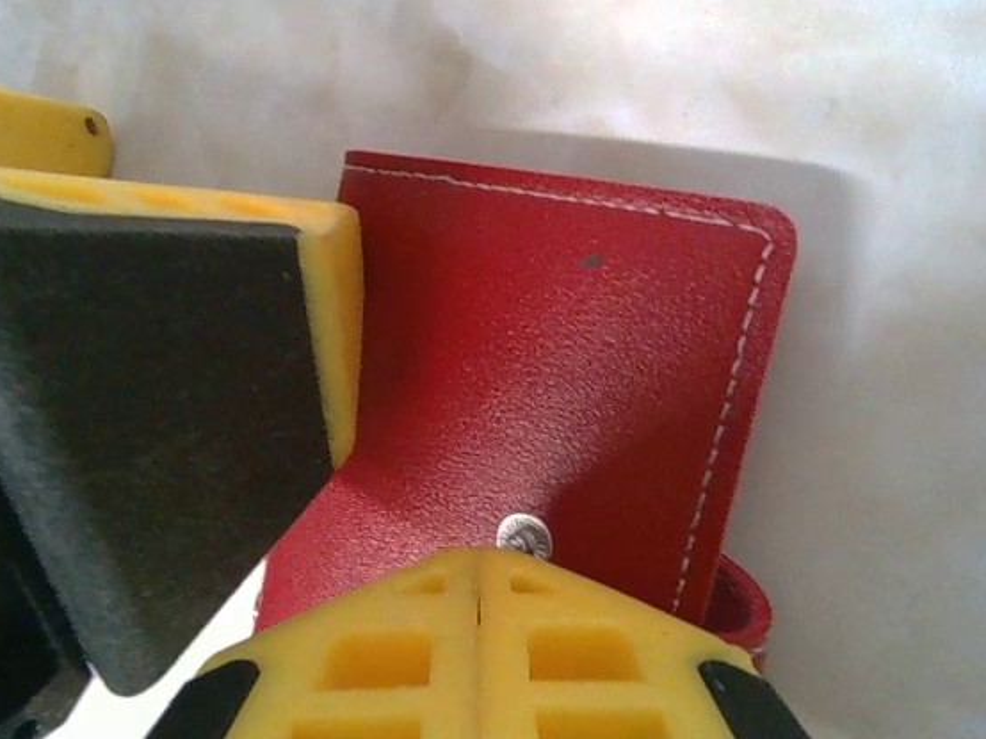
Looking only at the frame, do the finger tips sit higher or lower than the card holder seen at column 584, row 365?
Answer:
lower
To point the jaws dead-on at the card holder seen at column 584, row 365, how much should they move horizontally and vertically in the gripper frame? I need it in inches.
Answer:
right by 0.5, up by 1.0
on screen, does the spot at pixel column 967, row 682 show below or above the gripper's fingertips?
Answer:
below
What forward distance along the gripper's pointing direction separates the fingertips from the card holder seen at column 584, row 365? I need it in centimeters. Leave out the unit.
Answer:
1.2
